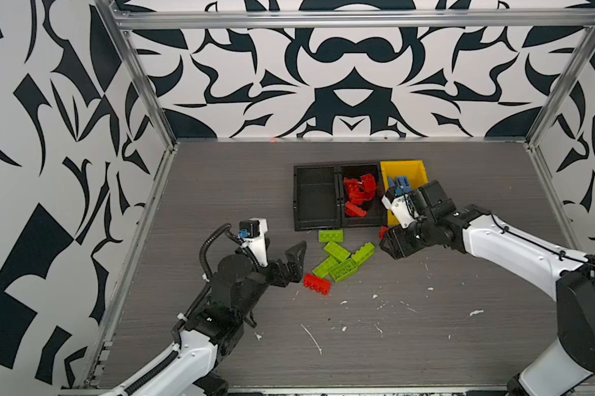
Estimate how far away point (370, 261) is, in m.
0.993
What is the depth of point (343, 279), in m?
0.929
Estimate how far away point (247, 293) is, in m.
0.661
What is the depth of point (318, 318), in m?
0.879
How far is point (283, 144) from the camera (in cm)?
126.9
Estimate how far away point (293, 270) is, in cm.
75.2
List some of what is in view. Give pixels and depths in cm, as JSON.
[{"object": "green lego 2x4", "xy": [342, 254], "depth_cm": 96.6}, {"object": "green lego upside down", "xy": [341, 271], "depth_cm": 92.9}, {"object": "red lego small", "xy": [322, 287], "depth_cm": 91.4}, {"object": "green lego flat top", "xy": [324, 236], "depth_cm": 101.4}, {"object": "green lego long", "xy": [325, 267], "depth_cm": 95.3}]
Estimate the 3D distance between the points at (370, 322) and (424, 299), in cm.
14.5
